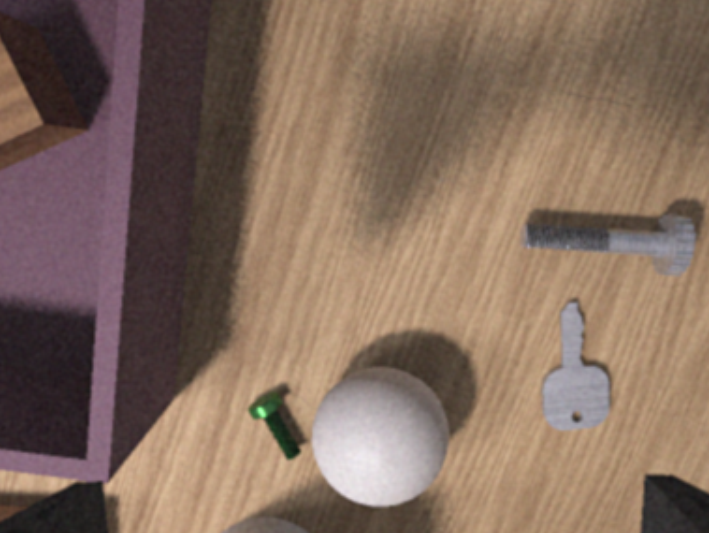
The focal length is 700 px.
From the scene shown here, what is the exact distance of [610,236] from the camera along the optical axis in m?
0.215

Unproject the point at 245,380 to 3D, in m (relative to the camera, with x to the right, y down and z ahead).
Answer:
(-0.037, 0.039, 0.236)

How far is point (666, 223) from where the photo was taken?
218 mm

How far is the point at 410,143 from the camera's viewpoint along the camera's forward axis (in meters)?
0.225

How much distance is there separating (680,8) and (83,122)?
0.186 metres

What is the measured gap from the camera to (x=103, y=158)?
0.731 ft

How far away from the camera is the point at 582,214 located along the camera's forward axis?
0.228 m

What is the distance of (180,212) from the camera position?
8.39 inches

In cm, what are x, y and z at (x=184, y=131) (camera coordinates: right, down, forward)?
(-4.9, -3.8, 20.6)

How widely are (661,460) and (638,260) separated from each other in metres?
0.072

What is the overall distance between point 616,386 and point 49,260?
0.192 metres

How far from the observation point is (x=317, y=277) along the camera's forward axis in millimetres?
231

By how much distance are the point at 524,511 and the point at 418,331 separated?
76 mm

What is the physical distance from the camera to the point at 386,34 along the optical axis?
221 mm
